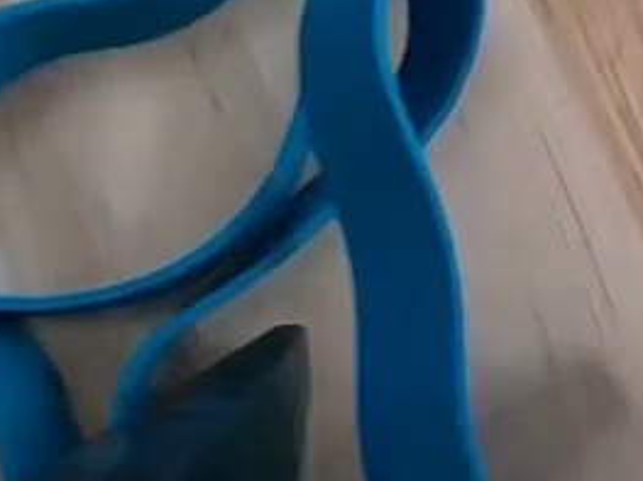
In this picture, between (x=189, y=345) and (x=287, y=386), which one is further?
(x=189, y=345)

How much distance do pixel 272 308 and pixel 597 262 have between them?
49mm

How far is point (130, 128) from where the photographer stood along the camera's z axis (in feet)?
0.399

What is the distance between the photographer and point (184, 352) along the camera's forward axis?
0.380 feet

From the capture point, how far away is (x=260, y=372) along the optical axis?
87 millimetres

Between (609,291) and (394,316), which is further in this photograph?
(609,291)

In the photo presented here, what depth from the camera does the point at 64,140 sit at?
0.400 feet

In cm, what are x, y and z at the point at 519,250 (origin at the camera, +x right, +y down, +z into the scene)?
(3.0, 0.1, 11.7)

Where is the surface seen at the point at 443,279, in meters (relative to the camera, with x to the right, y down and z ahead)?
(0.014, 0.004, 0.089)

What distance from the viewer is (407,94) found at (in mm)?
120

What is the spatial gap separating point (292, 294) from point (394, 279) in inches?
1.08

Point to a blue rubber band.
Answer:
(380, 245)

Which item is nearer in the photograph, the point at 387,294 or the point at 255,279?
the point at 387,294

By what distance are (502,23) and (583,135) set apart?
22 mm

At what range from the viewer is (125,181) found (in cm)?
12.0

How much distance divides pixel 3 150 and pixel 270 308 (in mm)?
45

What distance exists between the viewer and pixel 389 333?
3.65 inches

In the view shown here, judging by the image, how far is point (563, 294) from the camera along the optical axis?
0.379 feet
